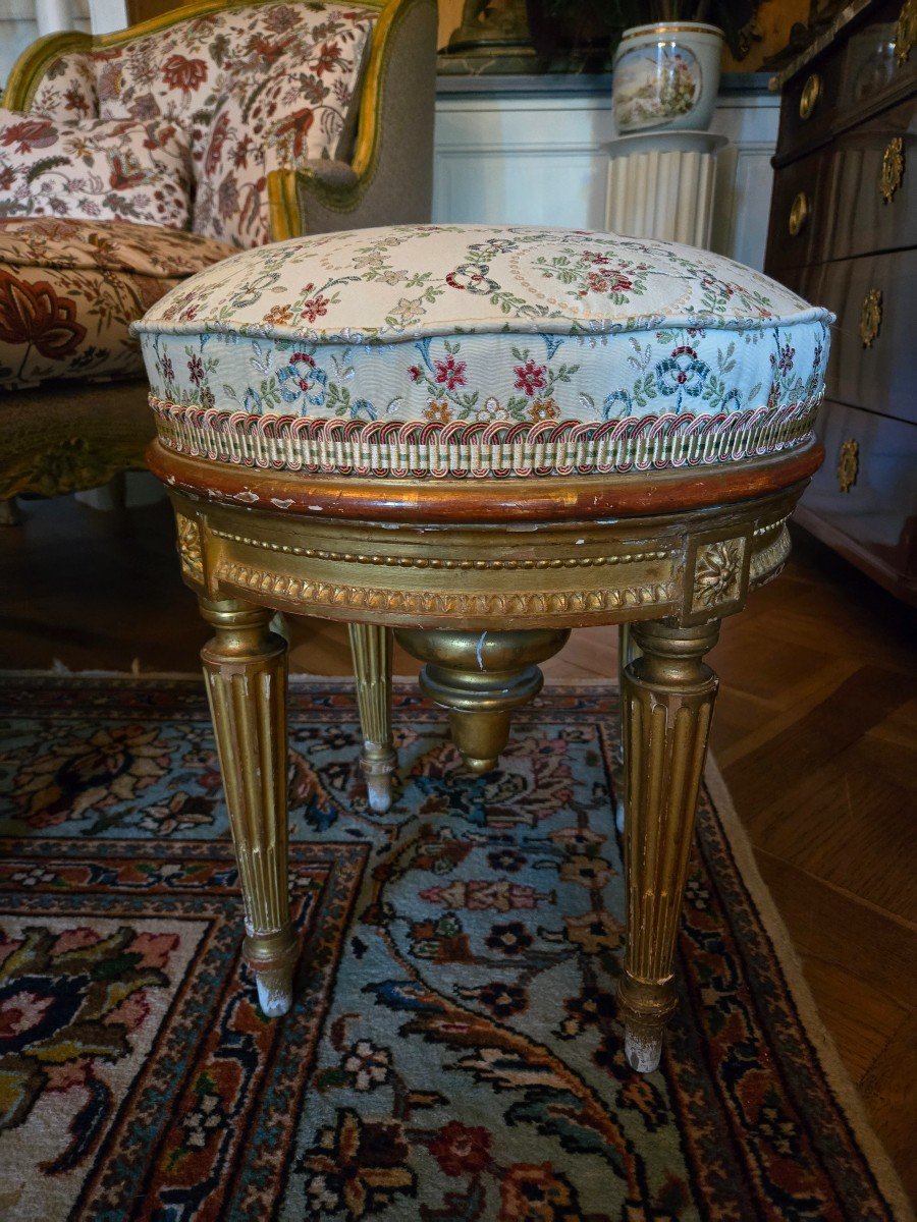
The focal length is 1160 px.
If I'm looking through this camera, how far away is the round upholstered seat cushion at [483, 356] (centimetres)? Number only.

67.0

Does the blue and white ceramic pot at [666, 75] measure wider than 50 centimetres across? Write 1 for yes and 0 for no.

0

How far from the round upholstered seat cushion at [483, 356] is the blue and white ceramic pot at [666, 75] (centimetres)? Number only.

176.1

